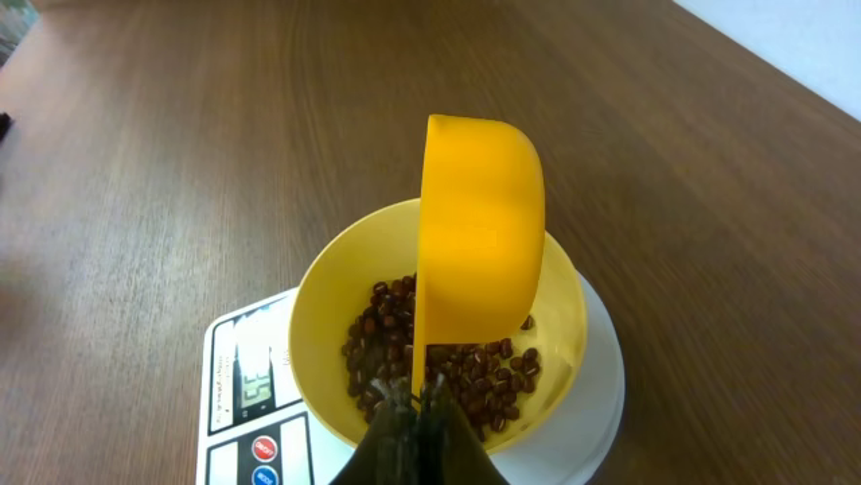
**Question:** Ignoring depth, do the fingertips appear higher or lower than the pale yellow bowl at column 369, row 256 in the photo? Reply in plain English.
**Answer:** In the photo, the fingertips appear lower than the pale yellow bowl at column 369, row 256.

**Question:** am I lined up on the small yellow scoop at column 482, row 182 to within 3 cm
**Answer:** No.

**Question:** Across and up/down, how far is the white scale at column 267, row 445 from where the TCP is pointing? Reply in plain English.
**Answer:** Just 8 cm left and 11 cm down.

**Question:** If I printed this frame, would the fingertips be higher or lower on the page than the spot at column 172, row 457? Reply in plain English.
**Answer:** The fingertips are higher in the frame.

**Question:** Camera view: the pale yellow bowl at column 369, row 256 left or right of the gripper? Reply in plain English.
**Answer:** Going by the photo, left.

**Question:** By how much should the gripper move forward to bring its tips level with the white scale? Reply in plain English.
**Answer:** 8 cm in the pointing direction.

